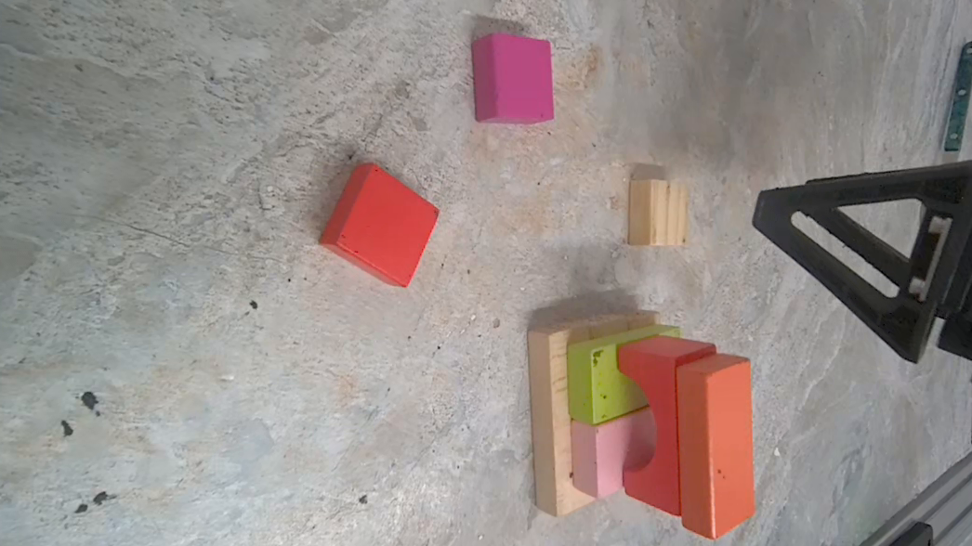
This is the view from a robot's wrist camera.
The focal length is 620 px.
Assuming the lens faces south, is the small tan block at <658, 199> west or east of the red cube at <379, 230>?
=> west
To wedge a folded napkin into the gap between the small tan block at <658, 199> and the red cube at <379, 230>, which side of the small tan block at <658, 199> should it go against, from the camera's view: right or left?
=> left
